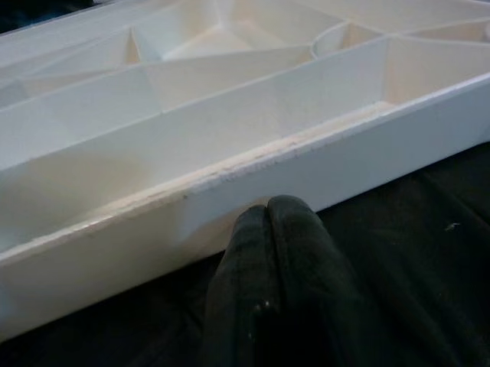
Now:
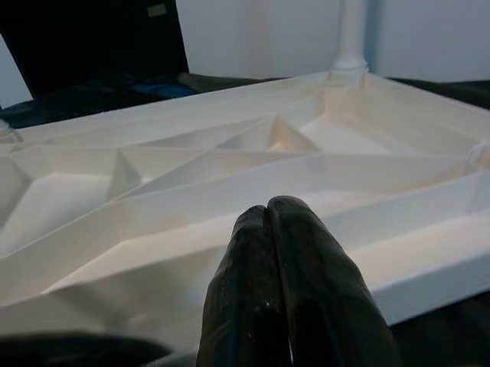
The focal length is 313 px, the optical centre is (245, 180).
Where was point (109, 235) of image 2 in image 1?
out of view
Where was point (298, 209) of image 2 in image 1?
on the gripper
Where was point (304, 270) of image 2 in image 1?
on the gripper
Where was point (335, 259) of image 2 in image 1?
on the gripper
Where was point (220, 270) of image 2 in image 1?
on the gripper
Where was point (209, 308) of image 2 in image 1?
on the gripper
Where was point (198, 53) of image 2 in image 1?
out of view
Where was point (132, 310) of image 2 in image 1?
out of view
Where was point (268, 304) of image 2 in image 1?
on the gripper
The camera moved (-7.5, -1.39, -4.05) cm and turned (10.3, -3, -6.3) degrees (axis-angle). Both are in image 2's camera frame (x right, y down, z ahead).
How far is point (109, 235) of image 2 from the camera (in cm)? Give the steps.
Match in image 1: out of view, so can't triangulate
Depth ≈ 19.0 cm
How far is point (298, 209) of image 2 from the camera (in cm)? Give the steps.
Match in image 1: it moves with the camera, so can't triangulate
Depth ≈ 8.0 cm
